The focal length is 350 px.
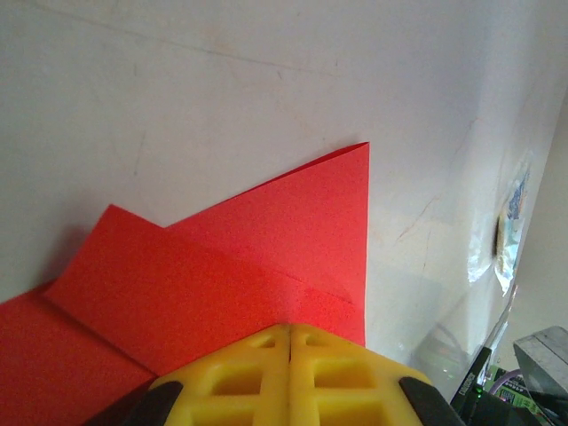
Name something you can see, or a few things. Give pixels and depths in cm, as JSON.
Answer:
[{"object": "creased red sheet", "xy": [266, 248], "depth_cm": 8.2}]

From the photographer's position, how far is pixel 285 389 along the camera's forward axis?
62mm

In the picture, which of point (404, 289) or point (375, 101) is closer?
point (375, 101)

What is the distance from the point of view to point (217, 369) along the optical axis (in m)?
0.070

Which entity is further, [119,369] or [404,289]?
[404,289]

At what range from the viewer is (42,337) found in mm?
50

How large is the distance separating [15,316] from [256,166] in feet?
0.155

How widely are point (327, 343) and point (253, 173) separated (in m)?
0.042

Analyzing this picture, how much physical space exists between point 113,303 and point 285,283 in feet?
0.141

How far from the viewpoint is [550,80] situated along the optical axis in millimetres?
348

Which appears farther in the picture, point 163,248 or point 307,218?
point 307,218

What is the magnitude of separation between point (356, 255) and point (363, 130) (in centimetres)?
4.0

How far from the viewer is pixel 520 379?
52.5cm

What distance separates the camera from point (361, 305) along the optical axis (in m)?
0.127

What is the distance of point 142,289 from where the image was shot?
6.0 centimetres

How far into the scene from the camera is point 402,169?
12.9cm

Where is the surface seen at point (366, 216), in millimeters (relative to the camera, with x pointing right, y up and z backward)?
(26, -1, -113)

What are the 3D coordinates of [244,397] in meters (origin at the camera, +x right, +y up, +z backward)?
(-0.007, -0.032, -0.060)
